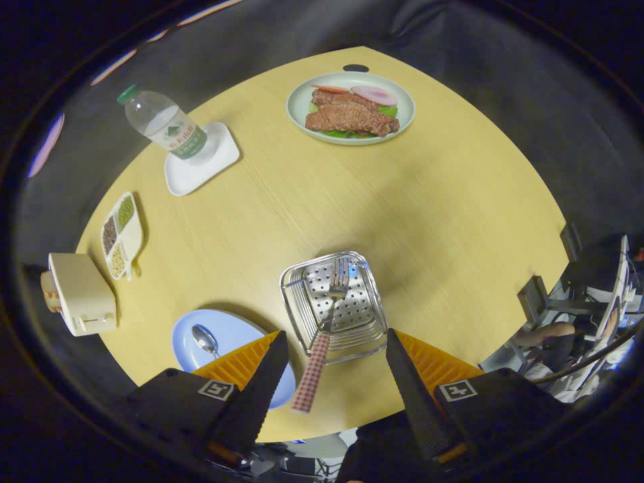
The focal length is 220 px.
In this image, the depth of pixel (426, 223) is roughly 0.27 meters.
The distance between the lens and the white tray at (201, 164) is 0.30 meters.
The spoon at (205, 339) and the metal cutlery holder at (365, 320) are 0.23 meters apart.
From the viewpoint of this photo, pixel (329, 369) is 0.26 meters away.
